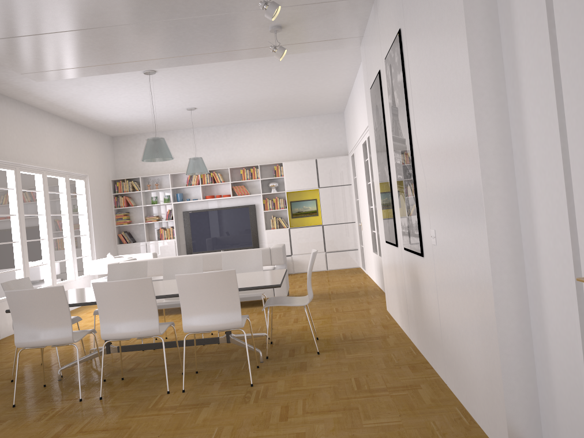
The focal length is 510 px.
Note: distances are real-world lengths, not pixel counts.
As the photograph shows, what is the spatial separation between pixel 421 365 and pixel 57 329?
291 cm

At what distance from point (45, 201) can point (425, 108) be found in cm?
718

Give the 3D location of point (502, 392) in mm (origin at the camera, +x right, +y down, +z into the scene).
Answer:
(1019, 836, 2493)

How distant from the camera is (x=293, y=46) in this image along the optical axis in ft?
20.1

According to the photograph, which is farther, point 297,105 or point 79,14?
point 297,105

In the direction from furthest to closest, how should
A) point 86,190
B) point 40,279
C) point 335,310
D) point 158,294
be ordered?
point 86,190 > point 40,279 > point 335,310 > point 158,294

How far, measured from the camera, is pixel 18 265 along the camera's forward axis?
7669mm

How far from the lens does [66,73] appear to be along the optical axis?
6294mm

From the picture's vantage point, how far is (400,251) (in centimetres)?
501

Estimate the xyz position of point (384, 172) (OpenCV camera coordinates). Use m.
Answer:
(0.97, -0.49, 5.37)

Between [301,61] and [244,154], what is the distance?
4.58 metres

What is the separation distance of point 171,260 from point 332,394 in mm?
3029

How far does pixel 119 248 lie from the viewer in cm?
1144

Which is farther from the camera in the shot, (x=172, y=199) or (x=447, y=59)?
(x=172, y=199)

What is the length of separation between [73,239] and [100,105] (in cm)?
252

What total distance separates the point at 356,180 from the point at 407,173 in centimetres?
600

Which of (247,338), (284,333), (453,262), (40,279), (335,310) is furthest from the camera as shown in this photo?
(40,279)

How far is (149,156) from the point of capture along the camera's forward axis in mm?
6966

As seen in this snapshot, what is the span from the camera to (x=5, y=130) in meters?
7.55

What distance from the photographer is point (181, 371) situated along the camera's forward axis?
4623 millimetres

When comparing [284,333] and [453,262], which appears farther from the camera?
[284,333]

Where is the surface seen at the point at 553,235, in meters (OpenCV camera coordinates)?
(1.10, 0.07, 2.15)

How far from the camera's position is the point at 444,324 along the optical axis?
353 centimetres
